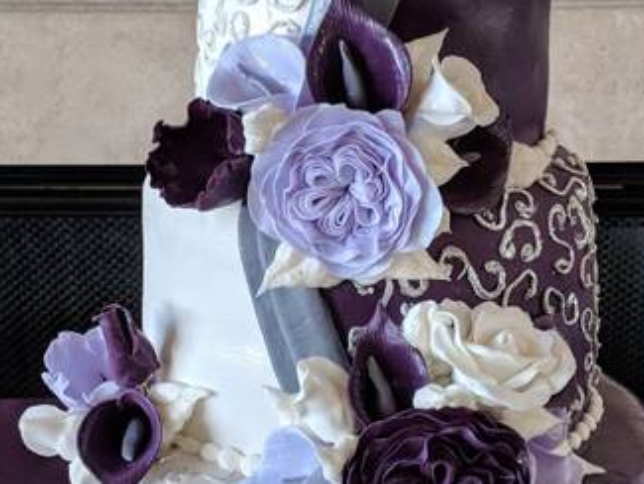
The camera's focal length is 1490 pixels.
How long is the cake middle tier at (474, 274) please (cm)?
19.4 centimetres
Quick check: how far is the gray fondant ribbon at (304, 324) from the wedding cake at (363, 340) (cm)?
2.8 centimetres
